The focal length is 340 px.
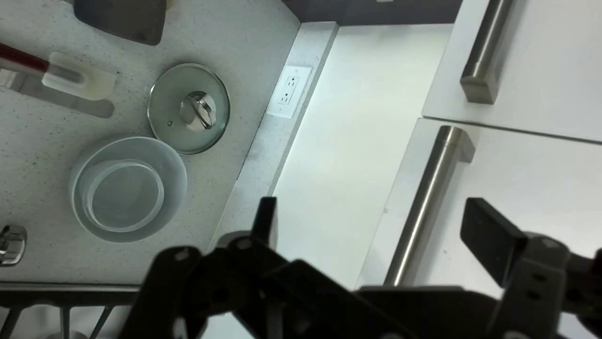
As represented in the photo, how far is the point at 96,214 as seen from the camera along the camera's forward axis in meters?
0.521

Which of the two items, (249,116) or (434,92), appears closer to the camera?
(434,92)

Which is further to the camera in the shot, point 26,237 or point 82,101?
point 82,101

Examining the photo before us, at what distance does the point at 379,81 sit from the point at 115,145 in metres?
0.481

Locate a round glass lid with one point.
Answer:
[170,108]

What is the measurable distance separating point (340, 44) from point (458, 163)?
1.967 ft

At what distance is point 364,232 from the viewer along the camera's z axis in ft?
2.012

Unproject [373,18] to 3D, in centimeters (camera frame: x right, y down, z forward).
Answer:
(13.8, -30.5, 69.0)

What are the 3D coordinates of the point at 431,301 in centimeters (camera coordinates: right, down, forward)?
(3.4, 3.4, 9.1)

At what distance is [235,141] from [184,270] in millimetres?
698

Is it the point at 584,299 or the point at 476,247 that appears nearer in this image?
the point at 584,299

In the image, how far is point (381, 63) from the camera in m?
0.687

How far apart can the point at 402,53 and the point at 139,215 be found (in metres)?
0.561

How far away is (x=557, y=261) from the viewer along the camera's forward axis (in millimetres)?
105

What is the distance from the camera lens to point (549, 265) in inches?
3.89

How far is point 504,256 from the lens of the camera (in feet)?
0.419

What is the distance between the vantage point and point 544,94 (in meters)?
0.212

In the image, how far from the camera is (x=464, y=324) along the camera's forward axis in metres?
0.083

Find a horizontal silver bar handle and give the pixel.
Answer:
(426, 202)
